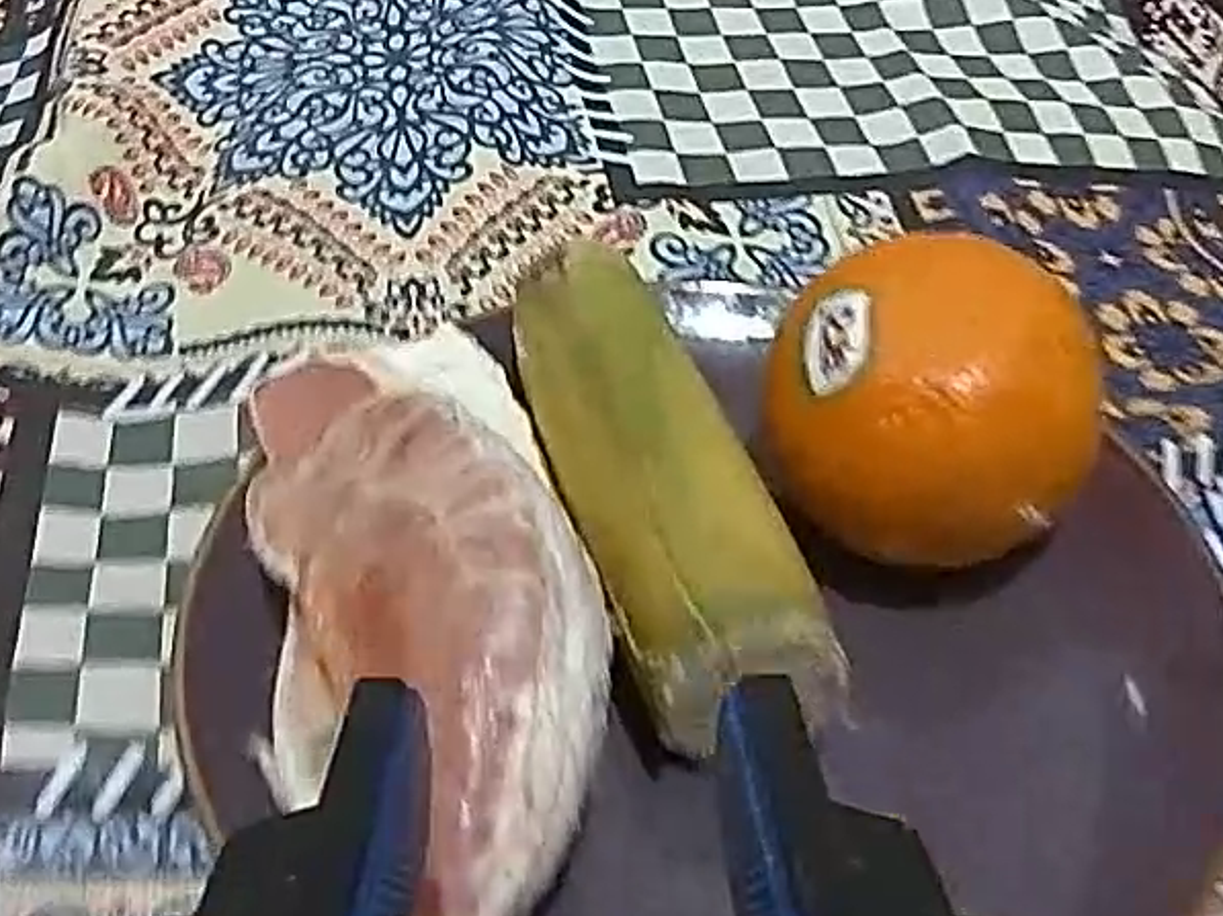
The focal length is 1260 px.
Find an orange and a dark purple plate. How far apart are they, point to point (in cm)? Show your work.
Orange: at (937, 376), depth: about 21.6 cm
Dark purple plate: at (1049, 708), depth: about 22.0 cm
Difference in the image plane: about 6.7 cm
Depth difference = 22.0 - 21.6 = 0.4 cm
Straight-line distance = sqrt(difference in the image plane^2 + depth difference^2) = sqrt(6.7^2 + 0.4^2) = 6.7 cm
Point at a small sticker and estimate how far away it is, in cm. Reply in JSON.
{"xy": [834, 347], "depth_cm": 22.4}
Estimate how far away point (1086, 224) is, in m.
0.343
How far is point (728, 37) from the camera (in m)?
0.387
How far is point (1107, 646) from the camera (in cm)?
22.6
